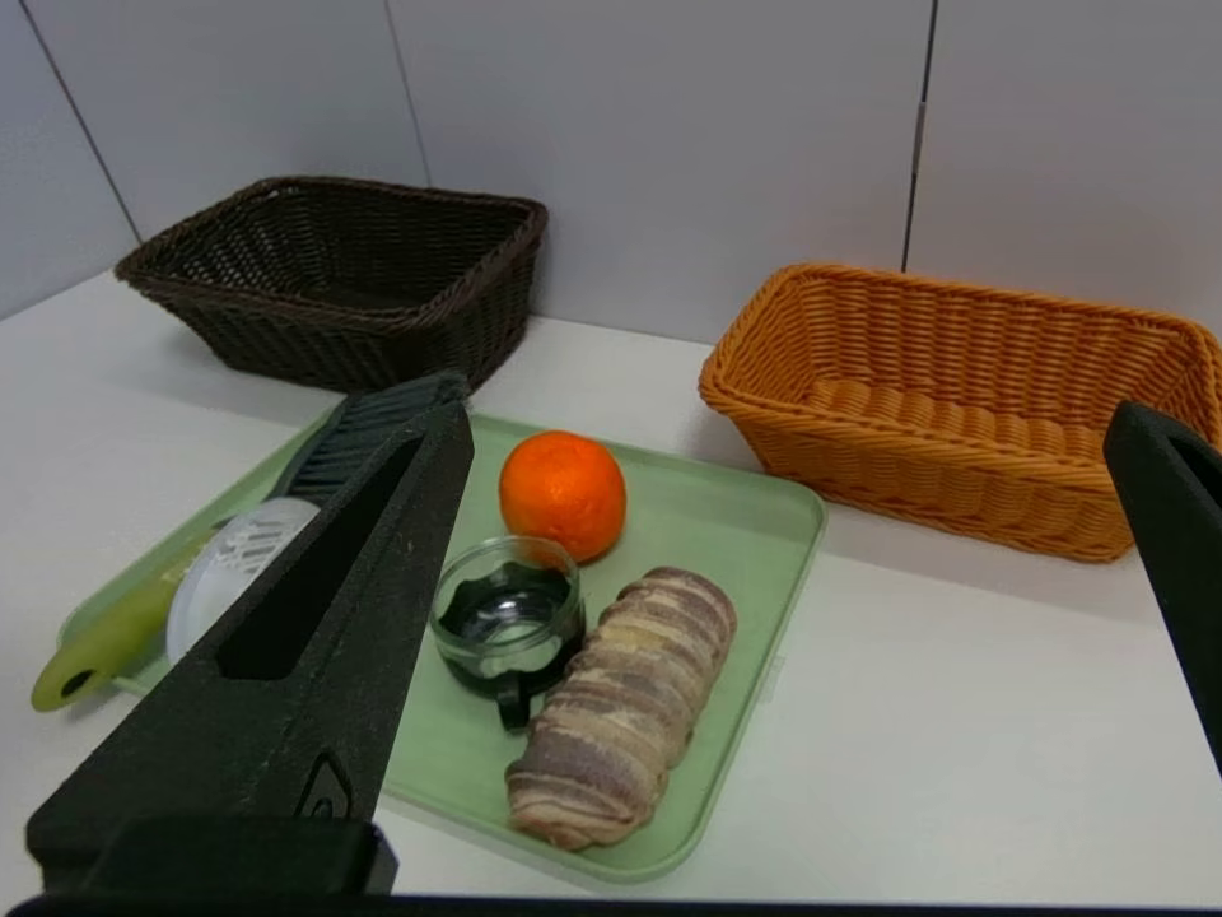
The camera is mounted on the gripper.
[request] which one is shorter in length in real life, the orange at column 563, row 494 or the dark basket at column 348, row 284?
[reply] the orange
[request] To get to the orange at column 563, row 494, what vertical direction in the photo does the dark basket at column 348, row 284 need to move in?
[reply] down
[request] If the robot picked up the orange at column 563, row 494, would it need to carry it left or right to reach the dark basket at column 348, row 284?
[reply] left
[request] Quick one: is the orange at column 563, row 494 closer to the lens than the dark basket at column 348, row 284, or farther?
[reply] closer
